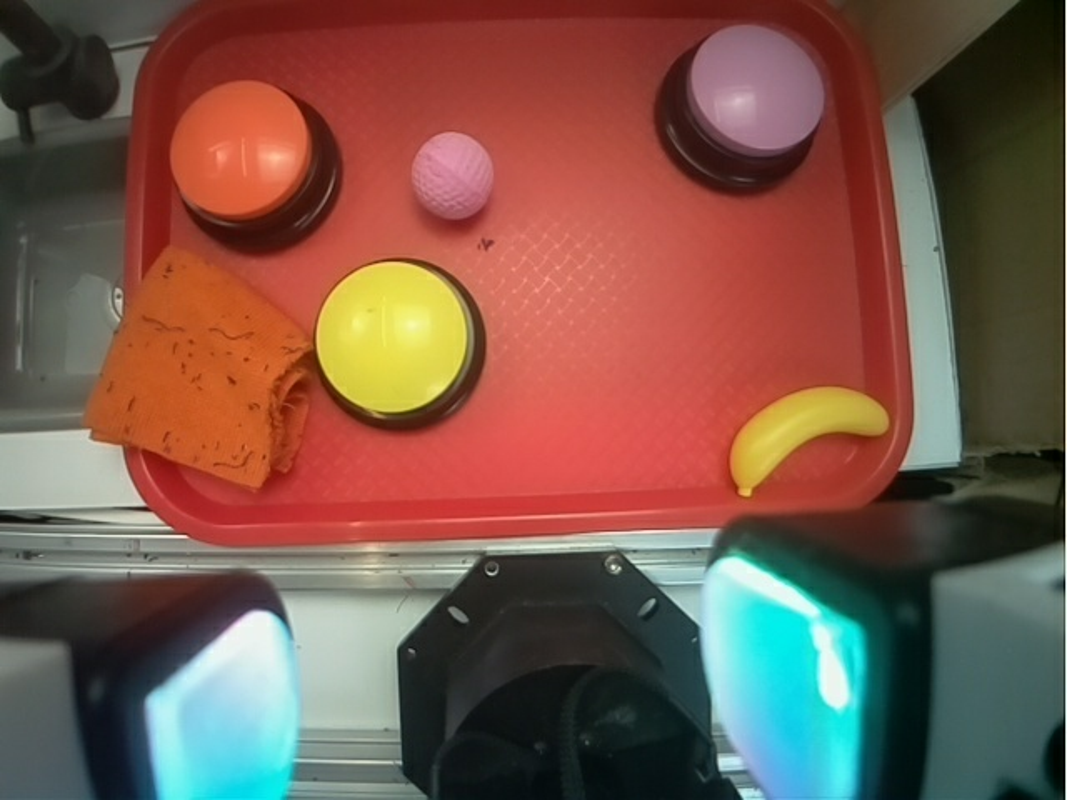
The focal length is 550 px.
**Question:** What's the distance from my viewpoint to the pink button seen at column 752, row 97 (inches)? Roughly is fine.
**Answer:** 10 in.

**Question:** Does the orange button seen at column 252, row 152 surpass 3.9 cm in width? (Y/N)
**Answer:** Y.

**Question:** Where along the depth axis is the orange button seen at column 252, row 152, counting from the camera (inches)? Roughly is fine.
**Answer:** 10 in.

